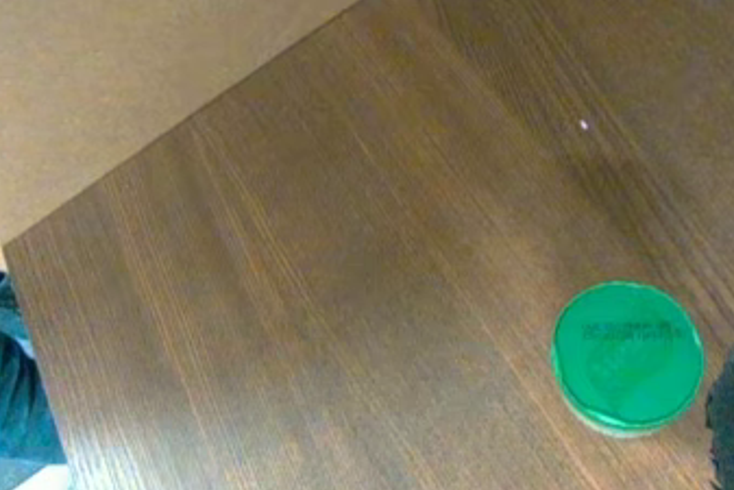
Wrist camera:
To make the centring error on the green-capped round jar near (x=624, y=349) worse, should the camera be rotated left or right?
Left
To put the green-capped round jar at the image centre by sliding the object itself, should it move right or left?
Left
